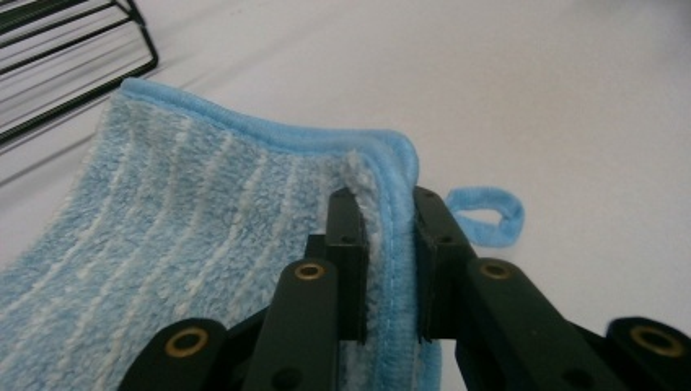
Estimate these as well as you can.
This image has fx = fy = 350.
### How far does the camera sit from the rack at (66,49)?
8.5 inches

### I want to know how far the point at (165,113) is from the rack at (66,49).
5.1 inches

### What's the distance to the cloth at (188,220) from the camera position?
5.8 inches

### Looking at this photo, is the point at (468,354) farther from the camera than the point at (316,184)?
nope

